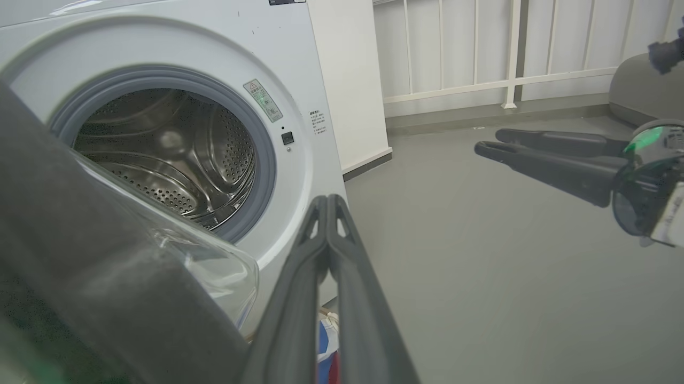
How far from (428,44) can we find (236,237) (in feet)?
5.942

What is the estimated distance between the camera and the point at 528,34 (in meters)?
1.568

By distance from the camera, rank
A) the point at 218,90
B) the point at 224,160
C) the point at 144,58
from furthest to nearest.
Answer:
the point at 224,160, the point at 218,90, the point at 144,58

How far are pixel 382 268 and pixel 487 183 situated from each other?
639 mm

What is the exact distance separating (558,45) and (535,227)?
4.756ft

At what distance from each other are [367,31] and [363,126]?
0.426 metres

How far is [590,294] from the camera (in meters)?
0.598

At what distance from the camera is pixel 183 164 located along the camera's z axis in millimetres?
766

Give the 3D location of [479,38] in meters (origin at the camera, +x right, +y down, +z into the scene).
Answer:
(0.908, -0.948, 1.651)

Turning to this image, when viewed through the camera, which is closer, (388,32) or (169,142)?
(169,142)

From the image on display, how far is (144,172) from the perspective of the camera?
2.339 ft

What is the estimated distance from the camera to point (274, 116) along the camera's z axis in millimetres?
493

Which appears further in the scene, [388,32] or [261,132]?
[388,32]

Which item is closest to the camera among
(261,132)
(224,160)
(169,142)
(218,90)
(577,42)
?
(218,90)

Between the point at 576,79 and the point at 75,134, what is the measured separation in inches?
94.59

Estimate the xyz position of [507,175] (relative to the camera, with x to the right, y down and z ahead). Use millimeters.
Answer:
(733, -38, 1120)

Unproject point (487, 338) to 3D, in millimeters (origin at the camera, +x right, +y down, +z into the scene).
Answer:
(331, 345, 567)

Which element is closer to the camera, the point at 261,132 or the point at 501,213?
the point at 261,132

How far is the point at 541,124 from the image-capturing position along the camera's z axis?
160.1 centimetres

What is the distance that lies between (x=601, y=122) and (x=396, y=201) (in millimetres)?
1414

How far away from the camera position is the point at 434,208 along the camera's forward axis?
101.9 cm

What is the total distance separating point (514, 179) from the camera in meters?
1.088

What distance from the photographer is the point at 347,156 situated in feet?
4.346
